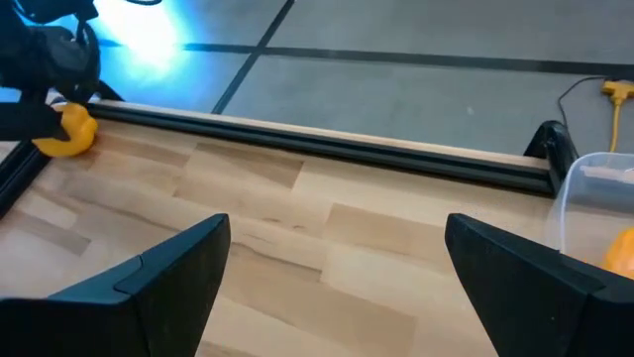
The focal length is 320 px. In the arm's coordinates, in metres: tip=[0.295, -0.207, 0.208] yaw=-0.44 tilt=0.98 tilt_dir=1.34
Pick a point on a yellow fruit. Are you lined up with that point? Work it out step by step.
Yellow fruit: pixel (621, 253)
Spot straight below the gripper: (401, 330)
Offset right in the picture: about 0.167 m
Offset up in the picture: about 0.039 m
Picture right, in the arm's axes = (cos(yaw), sin(yaw)) = (cos(-0.44), sin(-0.44)) = (0.905, -0.426)
Picture up, in the arm's axes = (-sin(yaw), cos(yaw)) = (0.426, 0.905)
Move = offset right * picture right + offset up * picture up = 0.167 * (0.905, -0.426) + 0.039 * (0.426, 0.905) = (0.168, -0.036) m
New position = tip + move = (0.295, -0.207) + (0.168, -0.036) = (0.463, -0.243) m
Length of the move = sqrt(0.168^2 + (-0.036)^2) = 0.172 m
Lined up (within 0.02 m)? 0.172 >= 0.02, so no
